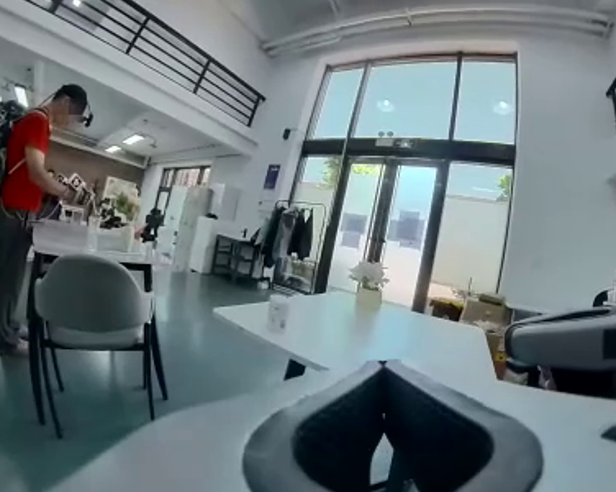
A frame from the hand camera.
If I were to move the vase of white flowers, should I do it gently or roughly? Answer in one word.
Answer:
Gently
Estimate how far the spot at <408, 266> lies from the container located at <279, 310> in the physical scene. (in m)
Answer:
3.02 m
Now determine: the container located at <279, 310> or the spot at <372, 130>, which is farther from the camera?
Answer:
the spot at <372, 130>
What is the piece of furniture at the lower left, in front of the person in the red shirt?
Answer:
A chair with a pale backrest
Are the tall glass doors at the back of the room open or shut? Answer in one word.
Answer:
Shut
